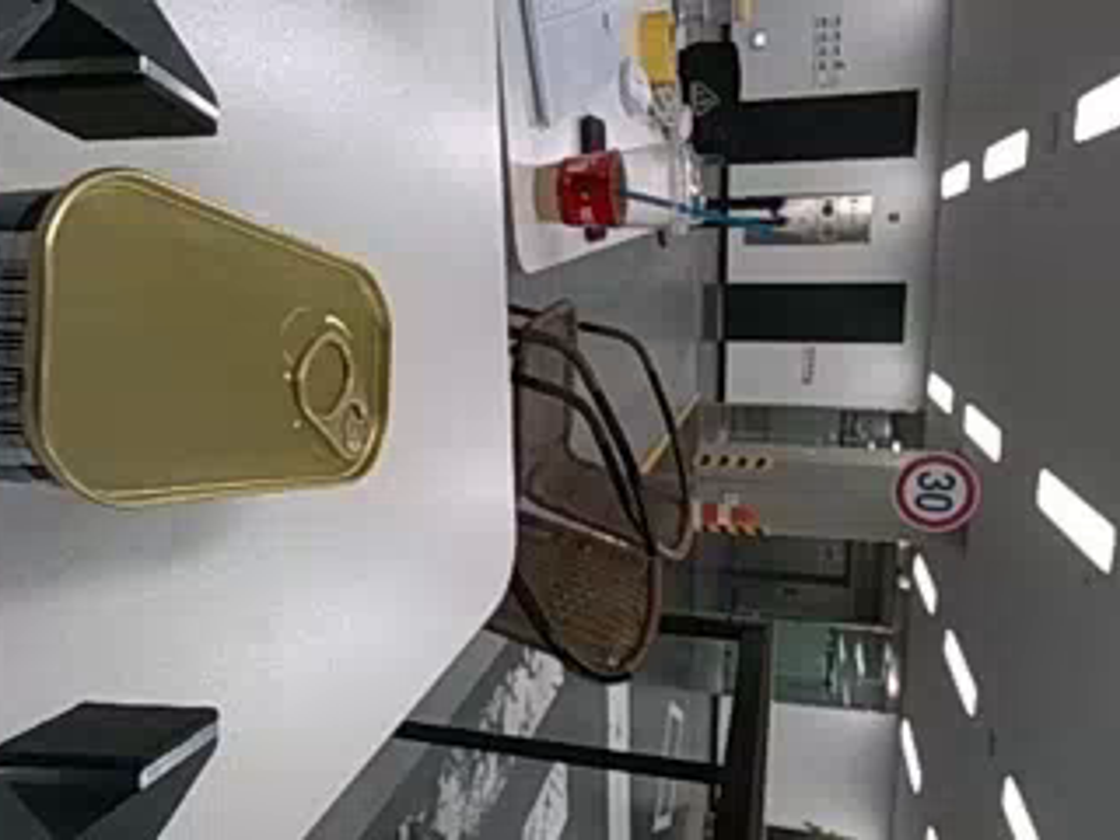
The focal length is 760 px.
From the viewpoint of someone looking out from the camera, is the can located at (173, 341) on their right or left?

left

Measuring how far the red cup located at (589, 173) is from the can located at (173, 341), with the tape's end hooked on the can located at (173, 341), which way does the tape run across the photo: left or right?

right

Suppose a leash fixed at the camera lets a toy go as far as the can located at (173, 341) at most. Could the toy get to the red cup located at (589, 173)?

no

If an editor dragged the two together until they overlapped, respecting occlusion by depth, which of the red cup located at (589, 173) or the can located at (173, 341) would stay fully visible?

the can

